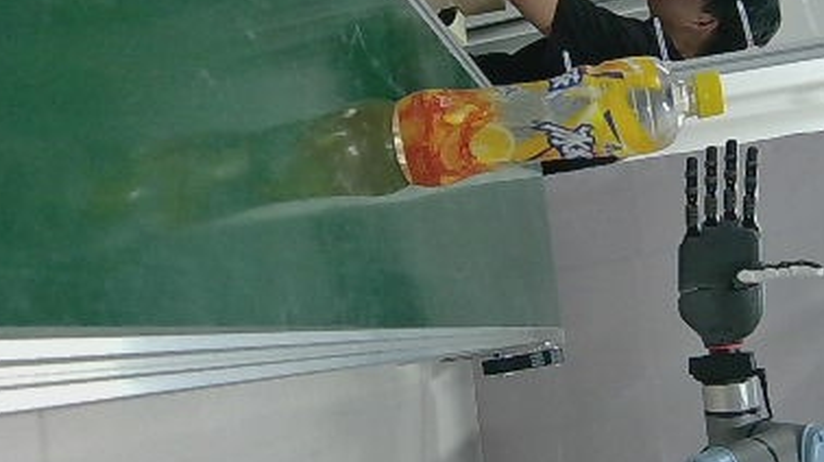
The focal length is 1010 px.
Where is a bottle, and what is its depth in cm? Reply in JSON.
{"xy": [624, 107], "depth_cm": 70.5}
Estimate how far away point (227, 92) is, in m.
0.41
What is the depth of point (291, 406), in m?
0.93
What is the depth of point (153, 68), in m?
0.35
